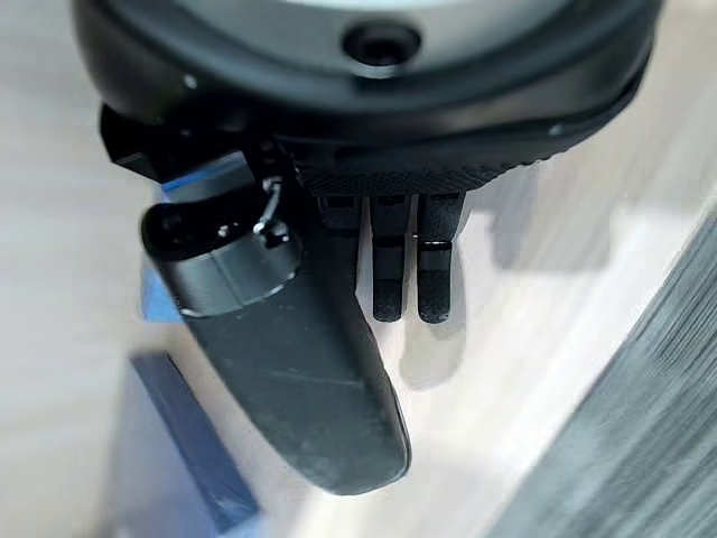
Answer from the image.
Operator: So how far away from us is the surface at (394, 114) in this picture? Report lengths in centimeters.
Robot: 5.2 cm
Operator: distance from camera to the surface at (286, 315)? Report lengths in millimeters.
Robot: 55 mm
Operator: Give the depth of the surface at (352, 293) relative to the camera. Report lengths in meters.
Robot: 0.065 m
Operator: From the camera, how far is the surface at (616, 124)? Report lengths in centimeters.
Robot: 9.1 cm
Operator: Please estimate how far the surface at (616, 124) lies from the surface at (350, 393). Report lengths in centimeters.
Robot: 9.9 cm
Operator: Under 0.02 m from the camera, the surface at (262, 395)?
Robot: no
